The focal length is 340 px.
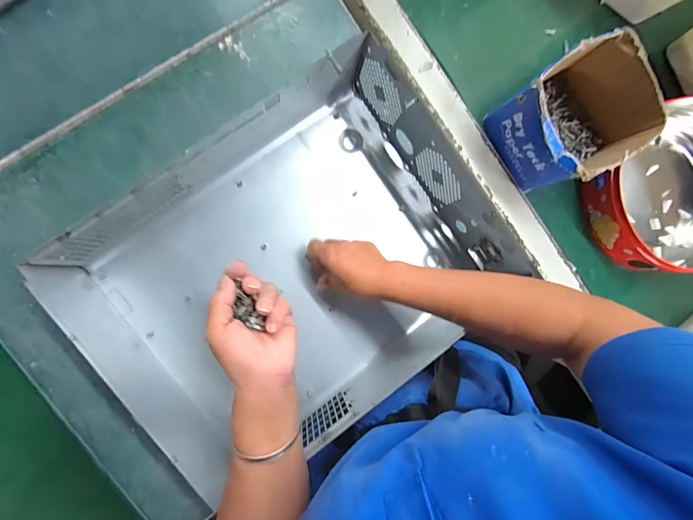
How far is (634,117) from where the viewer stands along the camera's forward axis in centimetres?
44.9

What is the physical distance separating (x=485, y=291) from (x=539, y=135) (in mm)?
233

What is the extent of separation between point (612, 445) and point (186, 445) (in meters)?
0.37

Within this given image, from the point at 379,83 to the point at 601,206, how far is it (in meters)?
0.37

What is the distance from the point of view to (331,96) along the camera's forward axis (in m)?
0.47

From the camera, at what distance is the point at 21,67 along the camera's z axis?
40.6cm

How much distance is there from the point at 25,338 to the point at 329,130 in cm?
46.4

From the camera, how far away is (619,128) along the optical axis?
1.539ft

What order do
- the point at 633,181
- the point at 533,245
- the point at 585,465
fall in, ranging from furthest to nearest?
the point at 633,181 > the point at 533,245 > the point at 585,465

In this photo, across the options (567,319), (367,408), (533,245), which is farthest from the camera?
(533,245)

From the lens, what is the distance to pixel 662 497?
0.530ft

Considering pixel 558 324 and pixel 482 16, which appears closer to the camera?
pixel 558 324

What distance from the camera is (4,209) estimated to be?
419mm

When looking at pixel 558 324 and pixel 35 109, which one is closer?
pixel 558 324

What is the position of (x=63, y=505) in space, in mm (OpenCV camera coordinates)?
(-972, 844, 1135)

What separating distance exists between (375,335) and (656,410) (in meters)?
0.30

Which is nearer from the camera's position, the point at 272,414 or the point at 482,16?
the point at 272,414

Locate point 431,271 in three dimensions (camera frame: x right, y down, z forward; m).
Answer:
(0.085, 0.013, 0.348)

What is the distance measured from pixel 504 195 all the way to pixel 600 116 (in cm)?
15.5

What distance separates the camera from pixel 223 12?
0.47 metres

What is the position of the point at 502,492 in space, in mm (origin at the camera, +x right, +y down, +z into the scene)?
(84, 126, 182)

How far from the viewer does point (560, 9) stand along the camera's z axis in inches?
21.01

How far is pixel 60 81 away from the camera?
41.7 centimetres
